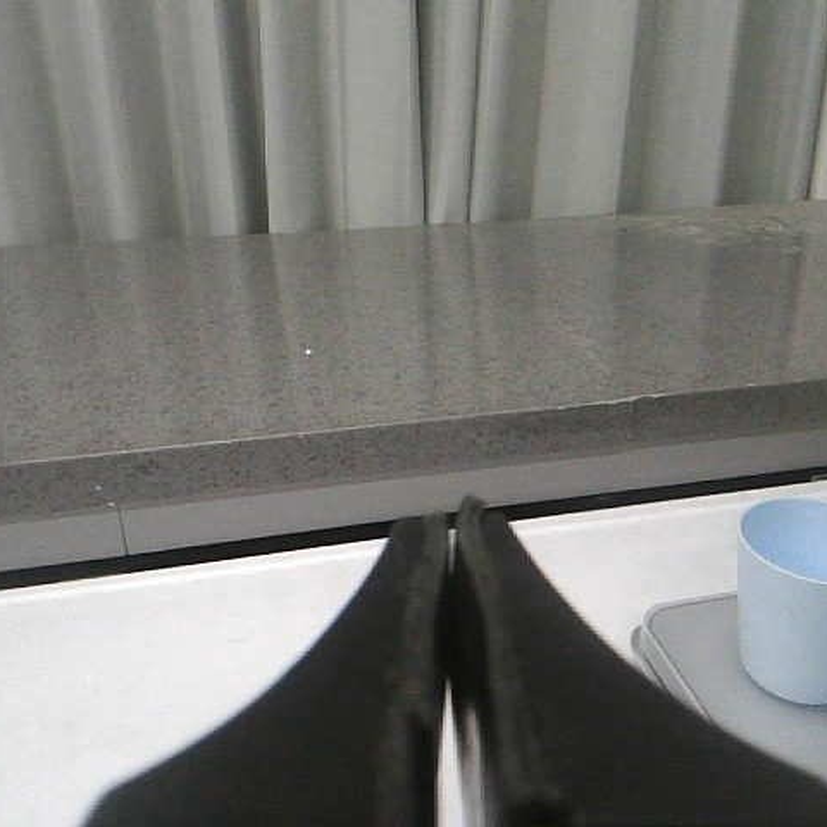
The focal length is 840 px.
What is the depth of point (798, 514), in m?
0.444
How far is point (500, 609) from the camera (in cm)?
9.2
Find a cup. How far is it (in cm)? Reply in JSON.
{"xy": [820, 564], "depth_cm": 44.7}
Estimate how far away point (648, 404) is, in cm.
63.6
